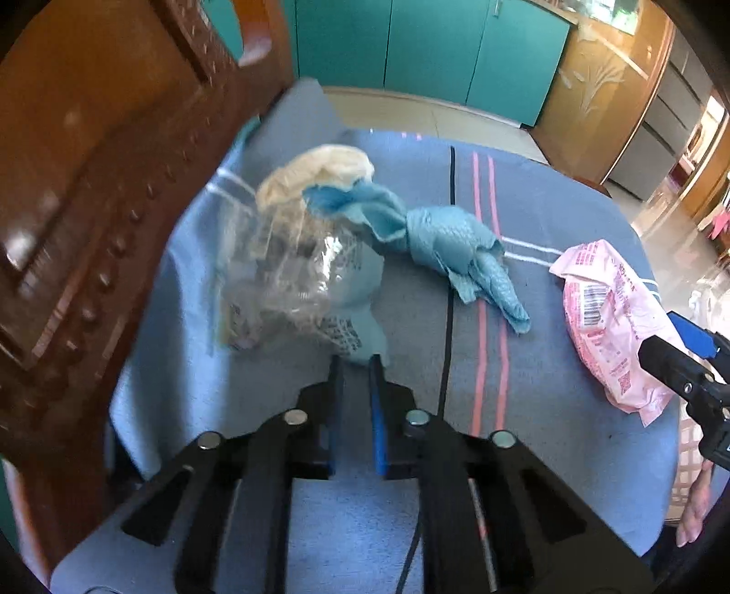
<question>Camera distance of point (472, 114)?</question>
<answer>Point (472, 114) sits about 115.6 cm away.</answer>
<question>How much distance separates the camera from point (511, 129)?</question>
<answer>113.8 cm or so.</answer>
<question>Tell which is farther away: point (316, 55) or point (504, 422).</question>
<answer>Point (316, 55) is the farther one.</answer>
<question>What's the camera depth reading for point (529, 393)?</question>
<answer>Its depth is about 12.6 cm.</answer>
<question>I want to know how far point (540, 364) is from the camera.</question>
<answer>Approximately 13.3 cm.</answer>
